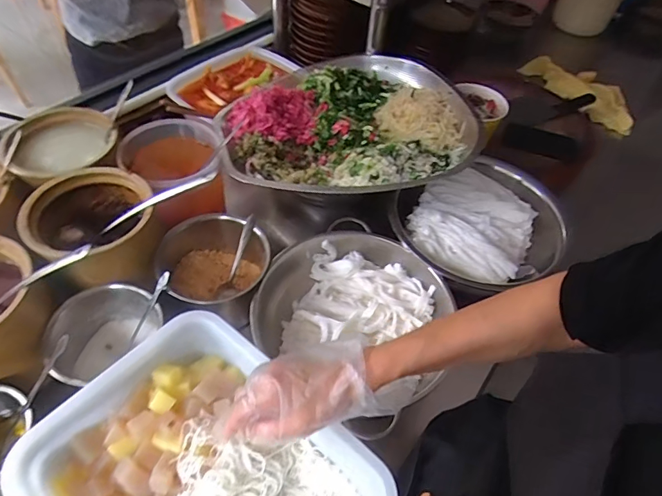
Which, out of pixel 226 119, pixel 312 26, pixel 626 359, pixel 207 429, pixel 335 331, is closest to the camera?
pixel 626 359

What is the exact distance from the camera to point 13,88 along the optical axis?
7.425 ft

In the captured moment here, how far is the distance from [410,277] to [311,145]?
0.926 feet

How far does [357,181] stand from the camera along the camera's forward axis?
680mm

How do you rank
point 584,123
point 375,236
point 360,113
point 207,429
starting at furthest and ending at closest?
1. point 584,123
2. point 360,113
3. point 375,236
4. point 207,429

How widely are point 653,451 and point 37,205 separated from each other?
665 mm

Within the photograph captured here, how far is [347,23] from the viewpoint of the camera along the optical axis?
0.92 metres

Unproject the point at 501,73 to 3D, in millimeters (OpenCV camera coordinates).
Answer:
(491, -502, 1263)

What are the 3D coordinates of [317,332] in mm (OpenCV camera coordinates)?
(-20, 121, 628)

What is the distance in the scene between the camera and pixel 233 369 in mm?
560

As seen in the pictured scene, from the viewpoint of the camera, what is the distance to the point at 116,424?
0.49m

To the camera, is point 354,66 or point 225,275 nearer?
point 225,275

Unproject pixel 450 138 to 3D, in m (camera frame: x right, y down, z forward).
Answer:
(0.214, -0.196, 0.786)

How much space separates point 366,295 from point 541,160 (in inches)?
22.71

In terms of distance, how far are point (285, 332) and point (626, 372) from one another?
489 mm

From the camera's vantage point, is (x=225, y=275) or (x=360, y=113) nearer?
(x=225, y=275)

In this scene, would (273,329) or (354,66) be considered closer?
(273,329)

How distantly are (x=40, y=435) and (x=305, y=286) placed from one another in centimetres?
38.6

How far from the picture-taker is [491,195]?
31.12 inches

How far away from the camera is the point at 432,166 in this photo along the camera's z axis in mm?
733

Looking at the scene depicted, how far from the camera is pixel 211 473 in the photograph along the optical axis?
1.543 feet

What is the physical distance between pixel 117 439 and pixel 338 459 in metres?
0.25

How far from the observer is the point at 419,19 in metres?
1.06
